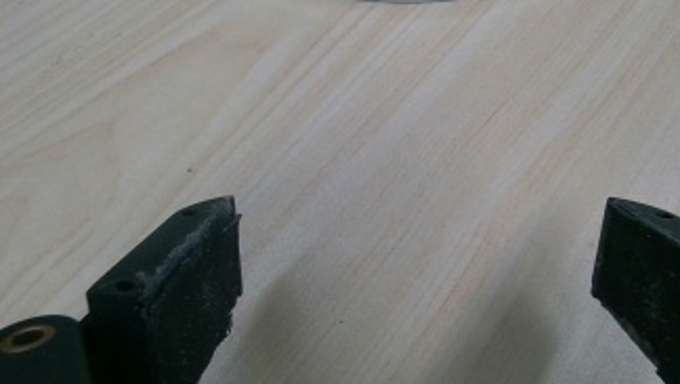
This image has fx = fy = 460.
| depth at the spot at pixel [601, 15] (mm) | 157 |
| depth at the spot at pixel [385, 284] (mm) | 121 |
| the spot at pixel [32, 261] depth (from camera) (mm) | 130 |
| the spot at pixel [473, 326] camera distance (mm) | 115 |
| dist the spot at pixel [601, 15] to the spot at pixel [32, 261] (mm) | 198 |
| the spot at pixel [462, 108] z-depth (mm) | 143 |
